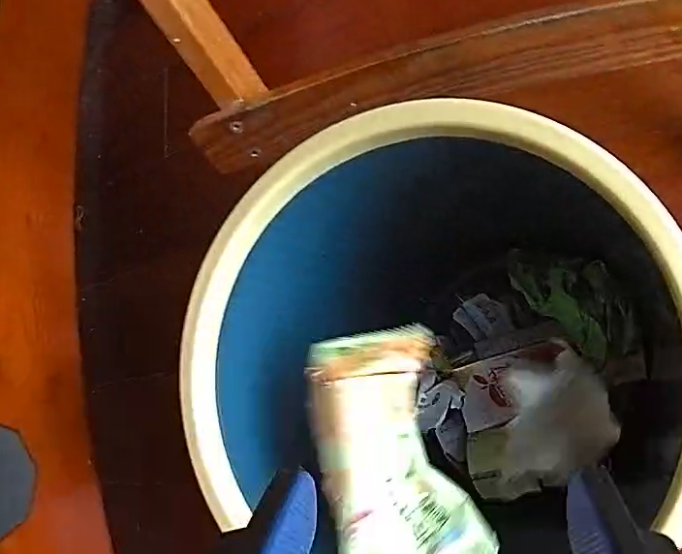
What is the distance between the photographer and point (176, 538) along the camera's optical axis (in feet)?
1.991

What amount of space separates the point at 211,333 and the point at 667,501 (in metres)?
0.205

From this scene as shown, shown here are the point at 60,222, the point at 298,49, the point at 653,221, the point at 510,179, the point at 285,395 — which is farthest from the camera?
the point at 298,49

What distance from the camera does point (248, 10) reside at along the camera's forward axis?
62.3 centimetres

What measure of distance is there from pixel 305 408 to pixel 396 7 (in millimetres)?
402

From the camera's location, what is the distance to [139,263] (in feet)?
2.134

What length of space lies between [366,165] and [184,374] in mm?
124

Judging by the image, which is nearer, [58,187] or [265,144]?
[265,144]

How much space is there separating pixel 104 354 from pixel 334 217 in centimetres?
48.1

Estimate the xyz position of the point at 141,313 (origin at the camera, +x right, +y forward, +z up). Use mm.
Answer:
(-224, 644, -37)

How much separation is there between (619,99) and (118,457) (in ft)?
2.112

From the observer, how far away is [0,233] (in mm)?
399

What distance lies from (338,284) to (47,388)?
25.4 cm

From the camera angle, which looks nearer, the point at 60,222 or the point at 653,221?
the point at 653,221

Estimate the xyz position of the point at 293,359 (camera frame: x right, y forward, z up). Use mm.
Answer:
(-27, 332, -46)

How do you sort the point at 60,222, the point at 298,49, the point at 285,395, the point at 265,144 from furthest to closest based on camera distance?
the point at 298,49
the point at 60,222
the point at 265,144
the point at 285,395

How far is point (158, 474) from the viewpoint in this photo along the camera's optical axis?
621 millimetres

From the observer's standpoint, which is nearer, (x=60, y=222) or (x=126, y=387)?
(x=60, y=222)

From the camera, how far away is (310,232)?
0.958 ft

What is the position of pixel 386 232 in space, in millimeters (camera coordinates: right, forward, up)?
(25, 335, 25)

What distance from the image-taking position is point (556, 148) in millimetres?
219

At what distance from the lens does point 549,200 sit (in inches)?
10.90

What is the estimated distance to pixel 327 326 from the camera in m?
0.356
